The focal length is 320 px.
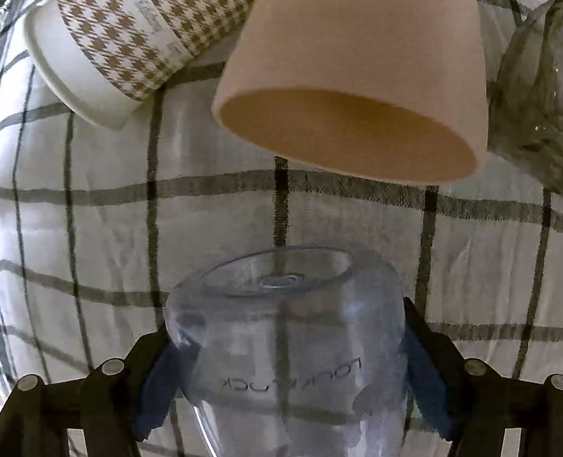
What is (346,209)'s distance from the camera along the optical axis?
0.123 metres

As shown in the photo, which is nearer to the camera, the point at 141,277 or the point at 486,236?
the point at 486,236

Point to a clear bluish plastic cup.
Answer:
(289, 330)

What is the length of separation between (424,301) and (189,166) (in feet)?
0.374

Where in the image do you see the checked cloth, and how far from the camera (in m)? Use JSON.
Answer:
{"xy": [80, 226], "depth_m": 0.150}

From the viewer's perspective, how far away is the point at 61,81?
81 mm

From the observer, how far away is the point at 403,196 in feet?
0.385

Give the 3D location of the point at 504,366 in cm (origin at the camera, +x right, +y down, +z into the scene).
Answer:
(10.4, 6.6, 11.3)

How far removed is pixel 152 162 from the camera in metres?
0.136

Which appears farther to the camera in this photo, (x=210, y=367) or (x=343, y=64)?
(x=210, y=367)

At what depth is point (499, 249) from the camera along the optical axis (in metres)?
0.111

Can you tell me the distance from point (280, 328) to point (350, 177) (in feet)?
0.219

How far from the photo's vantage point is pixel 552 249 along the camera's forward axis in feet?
0.343

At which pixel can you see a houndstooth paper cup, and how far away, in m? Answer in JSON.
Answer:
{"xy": [153, 18], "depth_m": 0.083}

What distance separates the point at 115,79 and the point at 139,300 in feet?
0.340

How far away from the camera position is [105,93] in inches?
3.71

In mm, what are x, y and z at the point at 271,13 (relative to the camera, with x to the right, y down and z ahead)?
(-3, -48, 60)

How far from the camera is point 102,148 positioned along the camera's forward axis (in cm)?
14.2

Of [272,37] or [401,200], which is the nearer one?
[272,37]

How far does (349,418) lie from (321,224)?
7.3 centimetres

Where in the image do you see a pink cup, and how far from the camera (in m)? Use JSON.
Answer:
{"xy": [357, 18], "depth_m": 0.052}
